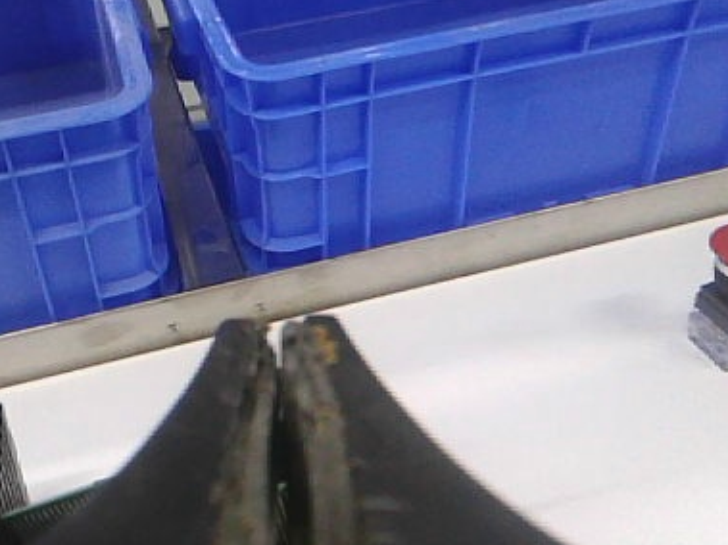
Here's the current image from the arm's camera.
Let me know the depth of the surface at (577,254). Use a full sentence.
The surface at (577,254) appears at a camera distance of 655 mm.

Which is further into the scene, the surface at (93,260) or the surface at (200,524)? Use a full sentence.
From the camera's viewpoint, the farther of the surface at (93,260) and the surface at (200,524) is the surface at (93,260).

need distance the surface at (22,150) to the surface at (573,70)
Use a full sentence.
The direct distance between the surface at (22,150) and the surface at (573,70) works out to 323 mm.

Please estimate how far the surface at (365,263) lies from the surface at (461,213). Use a full sentence.
The 3D distance between the surface at (365,263) and the surface at (461,213) comes to 72 mm.

Estimate the distance from the camera to the surface at (461,213). Use a full sentence.
From the viewpoint of this photo, the surface at (461,213) is 623 mm away.

how far behind the surface at (22,150), depth-wise, is the surface at (573,70)? Use a full sentence.
The extra depth of the surface at (573,70) over the surface at (22,150) is 99 mm.

what depth is the surface at (365,263) at
Use a full sentence.
In camera coordinates, the surface at (365,263) has a depth of 609 mm.

Give me the direct distance from the surface at (200,524) to the surface at (93,260). Use a full sentence.
The 3D distance between the surface at (200,524) and the surface at (93,260) comes to 492 mm.

